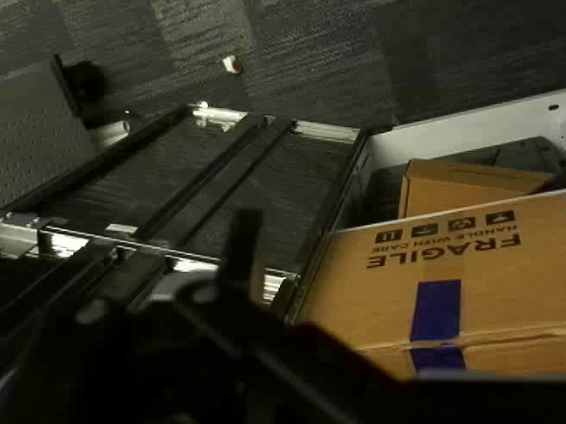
> How far back from the lens is point (343, 291)? [inches]
Approximately 29.4 inches
> I want to know how far point (259, 51) is from the camera. [inches]
Approximately 58.9 inches
> What is the depth value of point (53, 257)? [inches]
Approximately 30.0 inches
